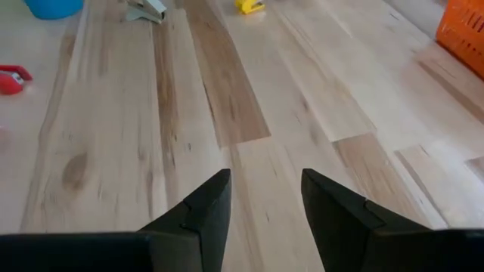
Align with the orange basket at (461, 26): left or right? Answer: right
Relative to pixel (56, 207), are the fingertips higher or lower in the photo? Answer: higher
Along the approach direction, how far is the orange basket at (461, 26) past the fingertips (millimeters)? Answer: 177 mm
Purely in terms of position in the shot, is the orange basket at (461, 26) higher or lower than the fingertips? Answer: higher
